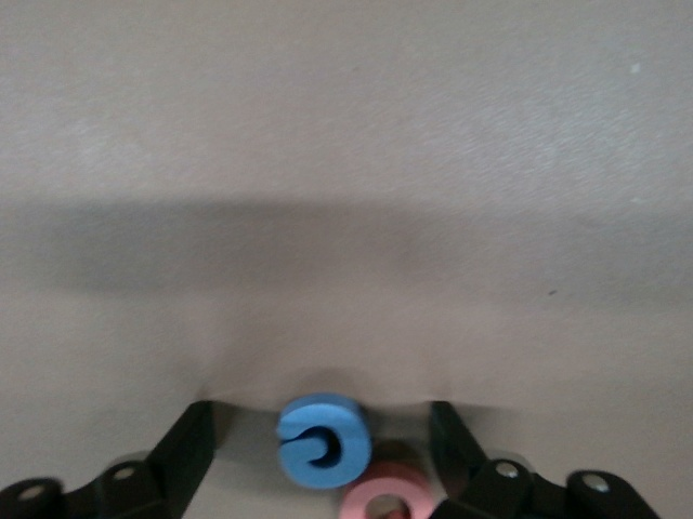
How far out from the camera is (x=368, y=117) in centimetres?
13.1

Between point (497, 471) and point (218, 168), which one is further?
point (218, 168)

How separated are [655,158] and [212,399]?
16.6 cm

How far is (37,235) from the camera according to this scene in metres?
0.141

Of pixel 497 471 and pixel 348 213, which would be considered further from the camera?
pixel 348 213

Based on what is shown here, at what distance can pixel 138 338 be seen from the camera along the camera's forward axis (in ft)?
0.477

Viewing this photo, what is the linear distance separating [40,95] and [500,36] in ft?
0.480

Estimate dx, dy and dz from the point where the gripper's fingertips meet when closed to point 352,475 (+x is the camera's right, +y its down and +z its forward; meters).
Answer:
(0.012, 0.014, -0.021)

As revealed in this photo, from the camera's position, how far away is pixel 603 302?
0.450 ft

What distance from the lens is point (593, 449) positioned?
14.5 cm

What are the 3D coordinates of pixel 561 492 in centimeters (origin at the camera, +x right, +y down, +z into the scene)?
(5.1, 5.5, 9.9)

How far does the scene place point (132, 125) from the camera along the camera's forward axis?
0.440ft

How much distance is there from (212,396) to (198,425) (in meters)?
0.012

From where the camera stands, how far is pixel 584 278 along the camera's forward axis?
0.446 feet

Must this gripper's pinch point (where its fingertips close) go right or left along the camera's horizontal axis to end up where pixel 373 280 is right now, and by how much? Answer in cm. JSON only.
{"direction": "right", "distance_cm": 1.9}

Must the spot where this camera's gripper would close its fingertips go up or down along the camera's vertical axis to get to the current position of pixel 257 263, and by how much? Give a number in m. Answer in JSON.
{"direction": "up", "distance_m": 0.059}

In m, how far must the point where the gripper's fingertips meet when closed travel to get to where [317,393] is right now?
0.023

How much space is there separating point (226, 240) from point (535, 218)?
101 millimetres

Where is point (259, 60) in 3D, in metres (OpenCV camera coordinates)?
(-0.028, -0.063, 0.130)

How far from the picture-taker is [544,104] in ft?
0.421

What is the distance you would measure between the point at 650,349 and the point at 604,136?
7.2 cm

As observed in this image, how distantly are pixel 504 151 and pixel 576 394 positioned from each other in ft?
0.282

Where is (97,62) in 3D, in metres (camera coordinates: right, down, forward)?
(-0.079, -0.063, 0.131)

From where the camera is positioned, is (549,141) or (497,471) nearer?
(497,471)

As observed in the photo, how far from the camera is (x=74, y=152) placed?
13.6 cm
